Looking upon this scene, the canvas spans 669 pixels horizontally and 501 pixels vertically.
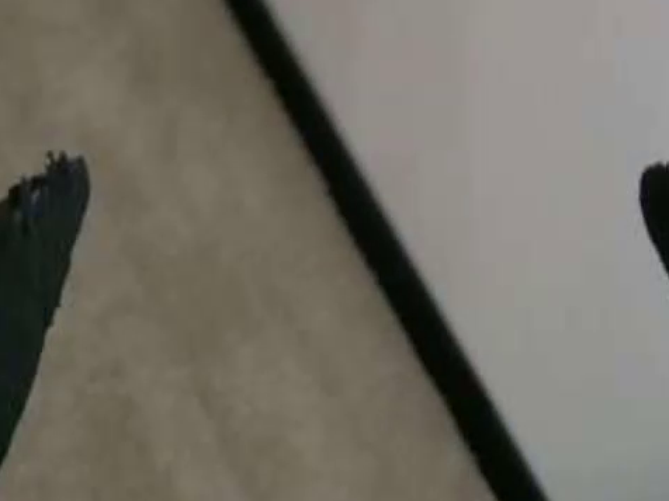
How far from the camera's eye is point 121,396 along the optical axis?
0.453 meters

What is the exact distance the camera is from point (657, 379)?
73.6 centimetres

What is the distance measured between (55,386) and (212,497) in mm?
121

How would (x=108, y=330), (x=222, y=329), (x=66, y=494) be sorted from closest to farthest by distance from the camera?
(x=66, y=494)
(x=108, y=330)
(x=222, y=329)

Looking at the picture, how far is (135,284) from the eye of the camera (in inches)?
20.17

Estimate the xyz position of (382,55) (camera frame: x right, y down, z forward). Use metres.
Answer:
(0.058, -0.176, 0.815)

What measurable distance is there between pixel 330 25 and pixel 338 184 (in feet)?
0.484

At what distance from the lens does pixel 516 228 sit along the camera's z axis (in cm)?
77.7

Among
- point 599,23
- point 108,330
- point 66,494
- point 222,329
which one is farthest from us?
point 599,23

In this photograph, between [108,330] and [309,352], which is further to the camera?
[309,352]

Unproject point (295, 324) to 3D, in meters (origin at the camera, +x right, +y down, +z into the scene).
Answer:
(-0.037, 0.052, 0.650)

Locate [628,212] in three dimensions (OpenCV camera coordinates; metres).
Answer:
(0.307, -0.031, 0.725)

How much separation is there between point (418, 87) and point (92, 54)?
374 mm

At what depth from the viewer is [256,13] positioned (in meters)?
0.865

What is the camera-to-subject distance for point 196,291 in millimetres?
563

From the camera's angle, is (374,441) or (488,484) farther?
(488,484)

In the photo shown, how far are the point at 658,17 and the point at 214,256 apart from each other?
48.2 centimetres

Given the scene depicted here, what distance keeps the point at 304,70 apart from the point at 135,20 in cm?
23.6

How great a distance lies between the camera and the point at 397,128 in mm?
818

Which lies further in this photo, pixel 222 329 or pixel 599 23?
pixel 599 23

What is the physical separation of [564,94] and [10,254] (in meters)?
0.721

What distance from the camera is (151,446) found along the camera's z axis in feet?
1.483

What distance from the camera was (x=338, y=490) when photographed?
58.0 centimetres
